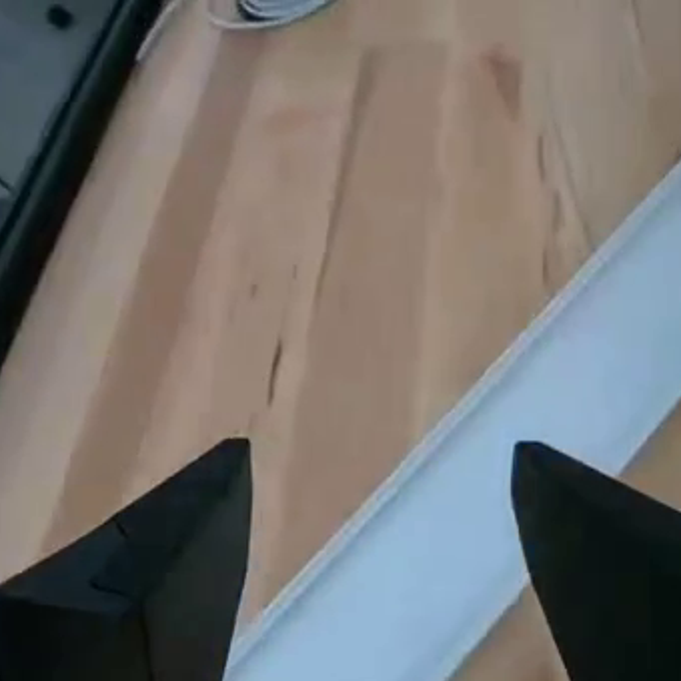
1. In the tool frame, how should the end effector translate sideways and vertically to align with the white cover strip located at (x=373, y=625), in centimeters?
right: 0.3 centimeters, then down: 9.0 centimeters
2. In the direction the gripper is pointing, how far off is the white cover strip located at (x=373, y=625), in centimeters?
6.4 centimeters
